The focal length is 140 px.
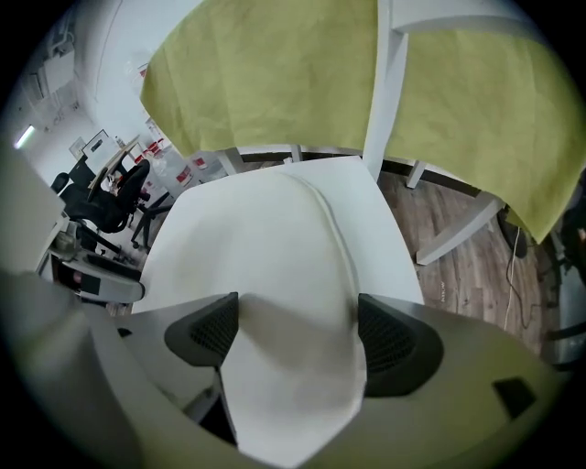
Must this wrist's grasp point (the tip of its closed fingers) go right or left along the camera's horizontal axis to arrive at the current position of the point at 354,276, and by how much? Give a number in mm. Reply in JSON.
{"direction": "right", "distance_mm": 65}

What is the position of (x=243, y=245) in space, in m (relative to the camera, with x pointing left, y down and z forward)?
(0.060, 0.019, 0.156)

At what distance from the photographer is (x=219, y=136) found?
10.92 inches

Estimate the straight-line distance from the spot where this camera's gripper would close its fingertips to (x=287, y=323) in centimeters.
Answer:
2.8

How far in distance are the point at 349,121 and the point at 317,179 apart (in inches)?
4.18

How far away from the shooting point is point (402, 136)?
0.159m

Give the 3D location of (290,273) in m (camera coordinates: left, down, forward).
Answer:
(0.003, 0.042, 0.130)

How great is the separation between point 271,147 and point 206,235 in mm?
1102

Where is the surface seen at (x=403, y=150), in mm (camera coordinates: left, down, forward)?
(-181, -132, 175)

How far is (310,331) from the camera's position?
0.330 feet

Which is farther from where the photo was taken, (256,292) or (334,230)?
(334,230)

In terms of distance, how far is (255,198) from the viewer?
190 millimetres

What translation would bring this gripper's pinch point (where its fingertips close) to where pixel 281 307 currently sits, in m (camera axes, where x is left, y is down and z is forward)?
(0.004, 0.017, 0.008)

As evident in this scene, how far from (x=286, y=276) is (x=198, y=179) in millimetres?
1349

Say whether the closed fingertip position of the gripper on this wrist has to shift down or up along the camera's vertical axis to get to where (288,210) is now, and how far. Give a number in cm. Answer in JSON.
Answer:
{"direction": "up", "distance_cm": 7.8}

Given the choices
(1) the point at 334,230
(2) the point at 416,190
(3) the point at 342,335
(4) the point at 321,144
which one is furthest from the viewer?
(2) the point at 416,190

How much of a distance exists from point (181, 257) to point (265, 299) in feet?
0.474

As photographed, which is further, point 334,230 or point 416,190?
point 416,190

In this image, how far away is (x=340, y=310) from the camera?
106 millimetres

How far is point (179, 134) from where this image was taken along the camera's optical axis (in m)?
0.299

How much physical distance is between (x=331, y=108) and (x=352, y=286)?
237 mm

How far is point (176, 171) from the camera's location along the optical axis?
833 millimetres

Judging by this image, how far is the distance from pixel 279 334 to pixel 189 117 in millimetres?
485

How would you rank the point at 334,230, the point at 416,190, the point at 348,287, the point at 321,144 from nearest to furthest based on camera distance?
the point at 348,287 → the point at 334,230 → the point at 321,144 → the point at 416,190

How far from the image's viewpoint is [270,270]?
135mm

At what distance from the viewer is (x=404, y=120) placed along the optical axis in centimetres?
13.7
